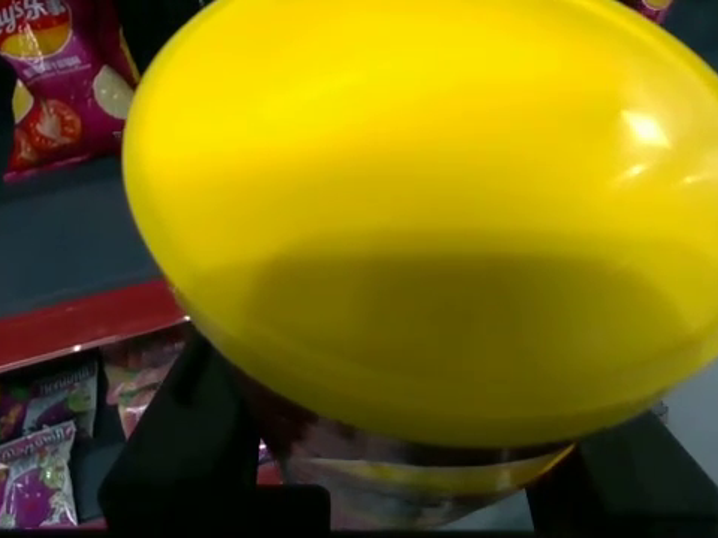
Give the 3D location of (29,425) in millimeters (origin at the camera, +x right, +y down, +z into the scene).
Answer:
(-487, 231, 697)

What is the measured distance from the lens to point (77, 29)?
0.427 metres

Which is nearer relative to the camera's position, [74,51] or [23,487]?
[74,51]

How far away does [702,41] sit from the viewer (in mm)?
634

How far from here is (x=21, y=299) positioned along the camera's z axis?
1.153 feet

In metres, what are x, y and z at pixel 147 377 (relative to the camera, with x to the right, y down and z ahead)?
(-0.322, 0.167, 0.730)

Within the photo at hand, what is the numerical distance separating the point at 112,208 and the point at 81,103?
10.4 cm

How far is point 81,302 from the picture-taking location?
35.4 centimetres

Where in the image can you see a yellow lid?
(464,209)

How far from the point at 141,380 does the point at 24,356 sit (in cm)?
39.9

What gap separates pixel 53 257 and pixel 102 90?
16.5cm

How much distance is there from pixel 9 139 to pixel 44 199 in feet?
0.367

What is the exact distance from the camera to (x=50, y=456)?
64.6cm

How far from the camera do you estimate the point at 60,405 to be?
0.720 meters

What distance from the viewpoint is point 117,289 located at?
14.13 inches

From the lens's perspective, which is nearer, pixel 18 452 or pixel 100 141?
pixel 100 141

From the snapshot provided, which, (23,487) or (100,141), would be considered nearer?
(100,141)

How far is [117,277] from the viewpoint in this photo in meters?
0.363
